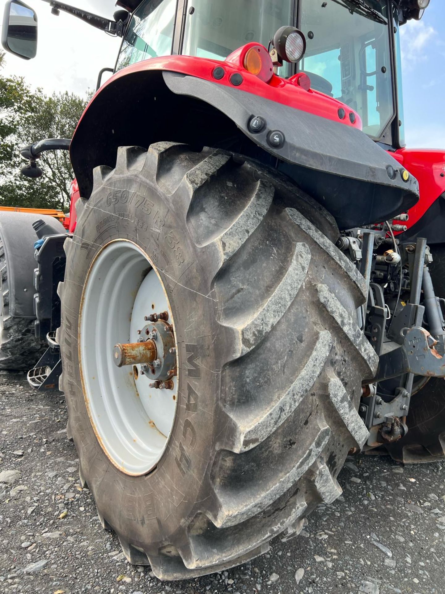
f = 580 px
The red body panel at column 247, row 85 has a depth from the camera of eight feet.
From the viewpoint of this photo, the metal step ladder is fifteen feet away.
